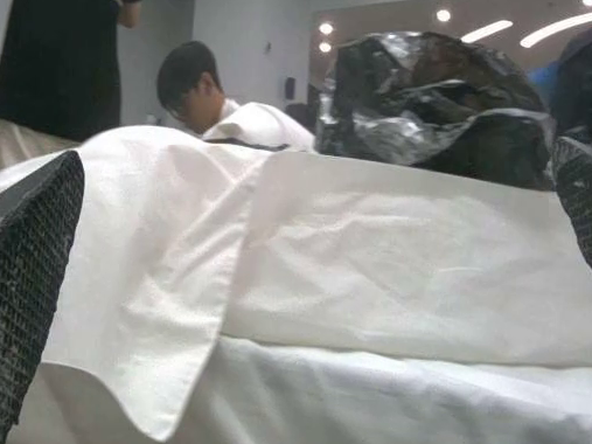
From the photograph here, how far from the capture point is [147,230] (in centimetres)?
43.7

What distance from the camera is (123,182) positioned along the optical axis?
0.448 m

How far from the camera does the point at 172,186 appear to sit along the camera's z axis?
0.470 m

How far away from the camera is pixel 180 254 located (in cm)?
44.5
